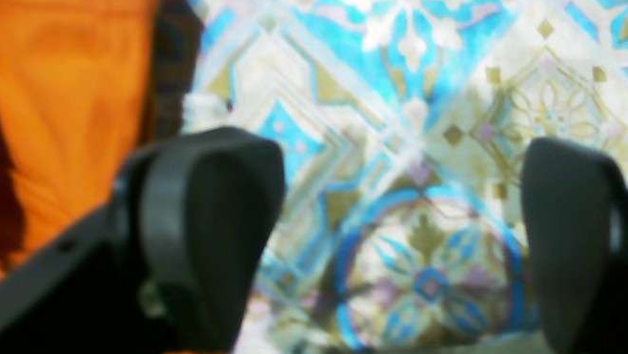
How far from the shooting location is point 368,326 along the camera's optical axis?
22.6 centimetres

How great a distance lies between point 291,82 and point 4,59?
10.4 cm

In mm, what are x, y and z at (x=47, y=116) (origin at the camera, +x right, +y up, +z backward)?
(-92, 21, -198)

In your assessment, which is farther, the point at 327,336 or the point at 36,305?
the point at 327,336

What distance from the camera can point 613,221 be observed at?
0.068 metres

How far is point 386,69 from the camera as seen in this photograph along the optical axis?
23.4 cm

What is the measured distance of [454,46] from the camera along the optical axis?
0.236 meters

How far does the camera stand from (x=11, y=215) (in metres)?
0.208

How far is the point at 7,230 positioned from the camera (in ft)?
0.678

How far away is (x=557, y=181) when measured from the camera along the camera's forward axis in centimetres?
8.8

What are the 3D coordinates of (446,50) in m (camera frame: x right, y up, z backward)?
(0.061, 0.058, -0.235)

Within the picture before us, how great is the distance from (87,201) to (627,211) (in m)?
0.174

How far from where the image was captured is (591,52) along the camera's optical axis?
0.777 ft

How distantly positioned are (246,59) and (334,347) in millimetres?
131

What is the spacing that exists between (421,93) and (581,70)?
79 millimetres

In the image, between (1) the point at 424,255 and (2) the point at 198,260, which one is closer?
(2) the point at 198,260

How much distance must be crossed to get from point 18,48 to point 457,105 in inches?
6.80

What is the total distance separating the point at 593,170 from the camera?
7.5cm

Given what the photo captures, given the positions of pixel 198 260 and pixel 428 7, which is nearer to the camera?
pixel 198 260

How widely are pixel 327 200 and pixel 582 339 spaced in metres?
0.159

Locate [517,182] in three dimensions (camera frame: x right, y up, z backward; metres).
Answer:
(0.095, -0.003, -0.232)
